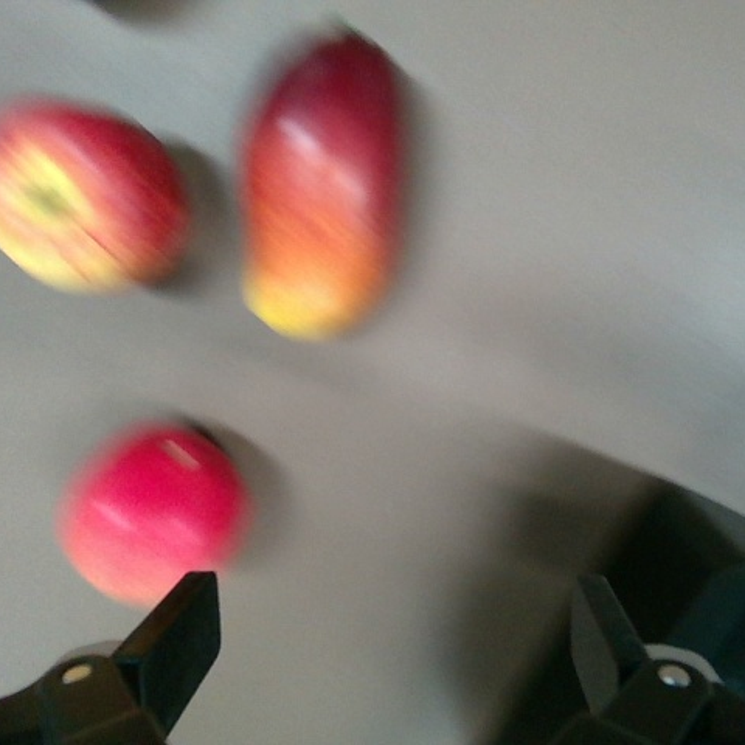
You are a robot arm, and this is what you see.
Dragging a cursor across the photo from the right edge to the left edge, which would it pass first, the plain red fruit @ (x=154, y=512) or the mango?
Answer:
the mango
If a laser pointer's dot moved from the mango to the plain red fruit @ (x=154, y=512) on a screen displaying this picture, would it travel right or left?
Answer:
left
Suppose someone pokes the box @ (x=739, y=623) so it slides left in the picture; does it go toward the centre or away from the centre of the frame?
Answer:
toward the centre
